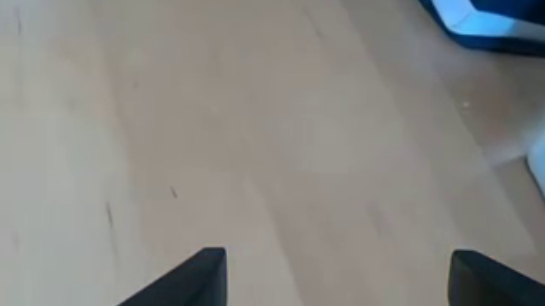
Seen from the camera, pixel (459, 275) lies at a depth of 100 mm.
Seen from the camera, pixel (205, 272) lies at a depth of 91 mm.
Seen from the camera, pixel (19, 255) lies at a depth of 162 mm.
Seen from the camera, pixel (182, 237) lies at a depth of 189 mm.
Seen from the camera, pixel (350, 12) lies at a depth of 321 mm.
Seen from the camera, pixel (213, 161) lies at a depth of 214 mm.
